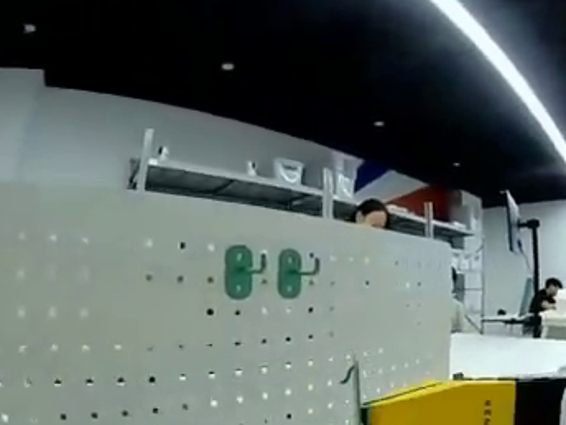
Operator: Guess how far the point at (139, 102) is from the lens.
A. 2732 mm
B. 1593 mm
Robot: A
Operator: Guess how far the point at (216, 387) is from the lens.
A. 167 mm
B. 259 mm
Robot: B
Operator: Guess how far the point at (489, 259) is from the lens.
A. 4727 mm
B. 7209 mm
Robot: A
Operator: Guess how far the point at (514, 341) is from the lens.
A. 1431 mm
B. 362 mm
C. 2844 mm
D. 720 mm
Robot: A
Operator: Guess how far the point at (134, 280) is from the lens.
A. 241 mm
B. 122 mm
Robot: A
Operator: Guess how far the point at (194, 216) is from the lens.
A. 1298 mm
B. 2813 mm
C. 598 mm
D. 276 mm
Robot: D
